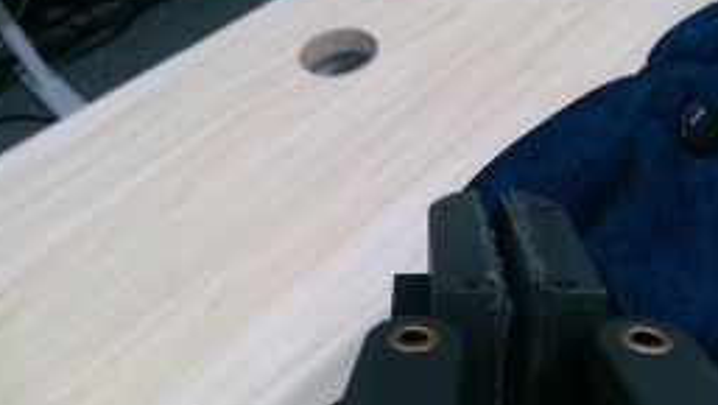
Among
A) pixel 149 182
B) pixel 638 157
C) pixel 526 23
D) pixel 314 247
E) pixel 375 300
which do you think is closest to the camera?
pixel 638 157

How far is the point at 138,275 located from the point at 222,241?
0.040 meters

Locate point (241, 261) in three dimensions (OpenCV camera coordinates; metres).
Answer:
(-0.054, 0.027, 0.294)

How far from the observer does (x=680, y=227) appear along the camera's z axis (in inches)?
3.93

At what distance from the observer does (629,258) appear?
3.76 inches

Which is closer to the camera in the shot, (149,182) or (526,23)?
(149,182)

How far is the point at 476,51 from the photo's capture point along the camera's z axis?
365mm

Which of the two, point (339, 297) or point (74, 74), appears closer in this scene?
point (339, 297)

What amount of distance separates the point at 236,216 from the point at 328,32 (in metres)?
0.155

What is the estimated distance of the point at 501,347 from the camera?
0.079 metres

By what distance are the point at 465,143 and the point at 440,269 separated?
0.242m

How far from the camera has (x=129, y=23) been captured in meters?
1.736

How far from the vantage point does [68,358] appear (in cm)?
27.6

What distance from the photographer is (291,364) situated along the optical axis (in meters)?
0.254

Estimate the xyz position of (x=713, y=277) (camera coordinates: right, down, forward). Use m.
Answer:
(0.060, 0.013, 0.096)

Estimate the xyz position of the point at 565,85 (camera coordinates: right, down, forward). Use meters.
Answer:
(0.118, -0.067, 0.333)

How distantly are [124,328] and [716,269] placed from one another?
250mm

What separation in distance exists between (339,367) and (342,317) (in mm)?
23

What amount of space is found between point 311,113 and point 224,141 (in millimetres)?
50

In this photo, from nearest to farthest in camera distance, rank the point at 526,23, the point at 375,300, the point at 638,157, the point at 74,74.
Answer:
the point at 638,157
the point at 375,300
the point at 526,23
the point at 74,74

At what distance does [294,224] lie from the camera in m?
0.302

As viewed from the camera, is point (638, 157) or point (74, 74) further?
point (74, 74)

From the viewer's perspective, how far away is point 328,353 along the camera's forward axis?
254 millimetres
